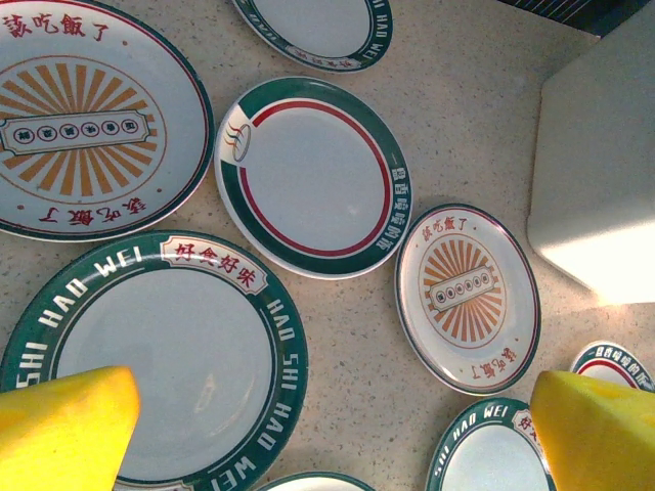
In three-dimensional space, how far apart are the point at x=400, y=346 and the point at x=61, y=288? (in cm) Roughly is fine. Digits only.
26
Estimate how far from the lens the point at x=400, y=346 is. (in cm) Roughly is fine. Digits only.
35
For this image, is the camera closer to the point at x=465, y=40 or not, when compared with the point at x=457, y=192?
no
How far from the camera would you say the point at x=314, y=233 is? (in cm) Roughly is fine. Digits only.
33
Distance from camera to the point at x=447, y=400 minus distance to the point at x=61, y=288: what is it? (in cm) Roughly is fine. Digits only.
12
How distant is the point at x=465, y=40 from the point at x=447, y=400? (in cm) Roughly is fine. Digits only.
43
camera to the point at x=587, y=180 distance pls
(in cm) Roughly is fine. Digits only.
39
